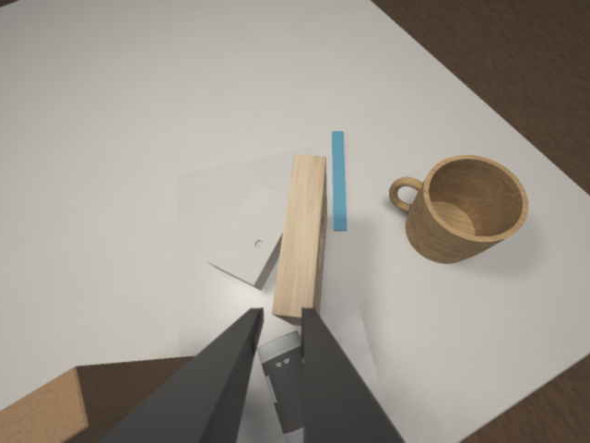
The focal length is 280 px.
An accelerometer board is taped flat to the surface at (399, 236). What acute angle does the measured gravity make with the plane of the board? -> 90 degrees
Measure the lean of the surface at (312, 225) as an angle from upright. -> 90 degrees
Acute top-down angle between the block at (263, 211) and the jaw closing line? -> 64 degrees
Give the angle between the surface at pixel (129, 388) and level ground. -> 90 degrees
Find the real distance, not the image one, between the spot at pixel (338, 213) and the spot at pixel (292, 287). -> 0.17 m
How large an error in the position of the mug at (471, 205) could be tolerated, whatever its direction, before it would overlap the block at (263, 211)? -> 0.10 m
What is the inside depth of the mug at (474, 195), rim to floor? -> 0.09 m
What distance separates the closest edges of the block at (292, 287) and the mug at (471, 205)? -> 0.07 m
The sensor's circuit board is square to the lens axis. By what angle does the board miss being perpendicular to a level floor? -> 66 degrees
